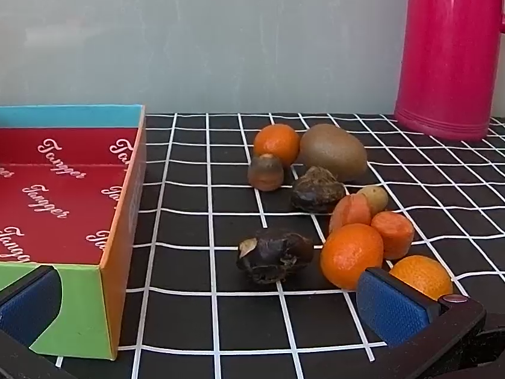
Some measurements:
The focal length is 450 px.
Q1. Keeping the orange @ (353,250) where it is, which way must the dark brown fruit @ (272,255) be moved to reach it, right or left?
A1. Right

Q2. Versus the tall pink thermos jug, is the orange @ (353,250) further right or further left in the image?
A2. Left

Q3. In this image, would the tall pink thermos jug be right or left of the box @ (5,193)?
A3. Right

